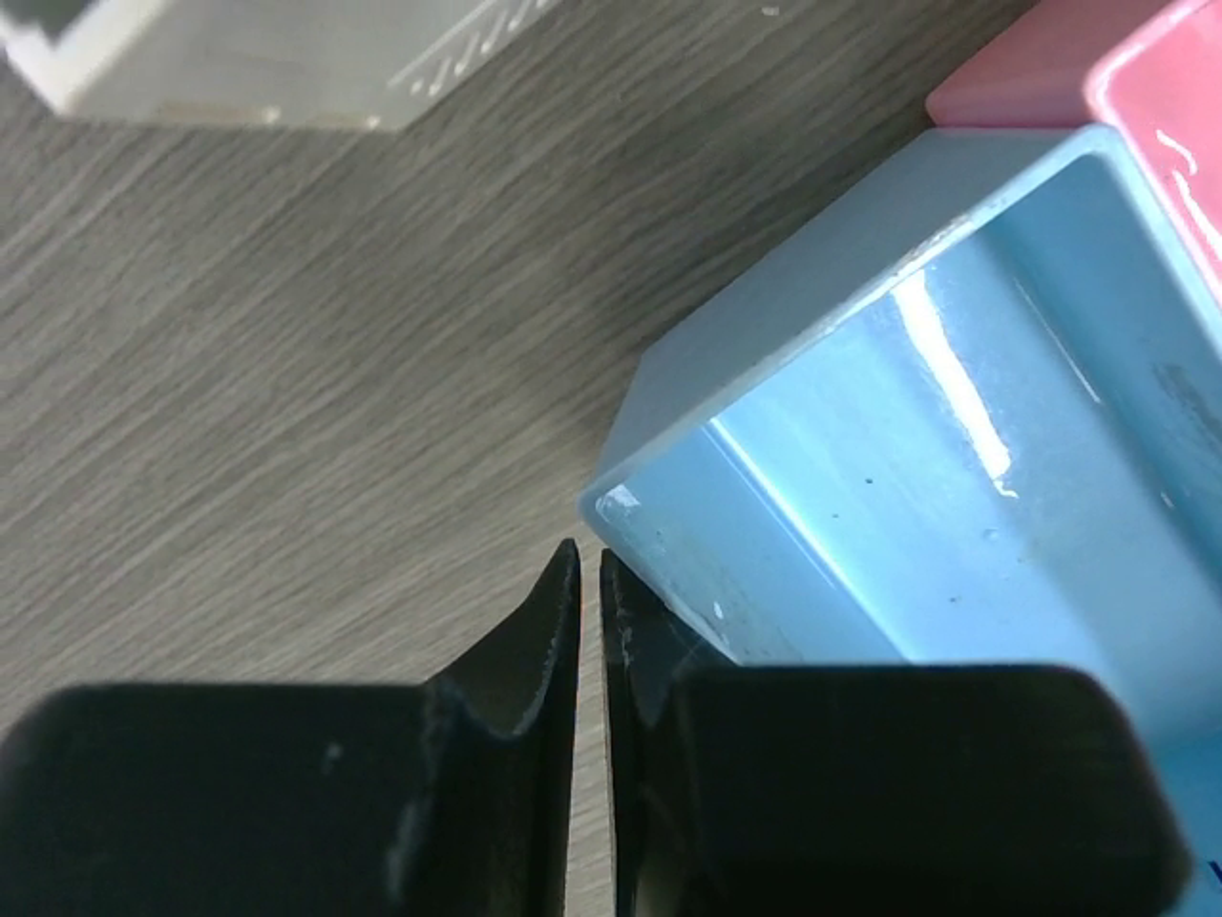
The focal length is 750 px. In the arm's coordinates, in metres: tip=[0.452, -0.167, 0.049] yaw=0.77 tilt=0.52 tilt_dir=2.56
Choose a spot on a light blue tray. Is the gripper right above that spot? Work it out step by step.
Light blue tray: at (930, 440)
Going straight down, the gripper lands at: (612, 496)
Offset right in the picture ≈ 0.068 m
Offset up in the picture ≈ 0.019 m
Picture right, in the arm's axes = (cos(yaw), sin(yaw)) = (cos(0.77), sin(0.77)) = (0.718, 0.696)
Picture up, in the arm's axes = (-sin(yaw), cos(yaw)) = (-0.696, 0.718)
Move = offset right · picture right + offset up · picture up = 0.068 · (0.718, 0.696) + 0.019 · (-0.696, 0.718) = (0.036, 0.061) m
Goal = tip + move = (0.452, -0.167) + (0.036, 0.061) = (0.488, -0.106) m
Distance to move = √(0.036² + 0.061²) = 0.071 m
Lined up (within 0.02 m)? 0.071 ≥ 0.02, so no
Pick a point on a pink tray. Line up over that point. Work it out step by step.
Pink tray: at (1058, 86)
Going straight down, the gripper lands at: (612, 496)
Offset right in the picture ≈ 0.062 m
Offset up in the picture ≈ 0.081 m
Picture right, in the arm's axes = (cos(yaw), sin(yaw)) = (cos(0.77), sin(0.77)) = (0.718, 0.696)
Picture up, in the arm's axes = (-sin(yaw), cos(yaw)) = (-0.696, 0.718)
Move = offset right · picture right + offset up · picture up = 0.062 · (0.718, 0.696) + 0.081 · (-0.696, 0.718) = (-0.012, 0.101) m
Goal = tip + move = (0.452, -0.167) + (-0.012, 0.101) = (0.440, -0.066) m
Distance to move = √((-0.012)² + 0.101²) = 0.102 m
Lined up already (within 0.02 m)? 0.102 ≥ 0.02, so no
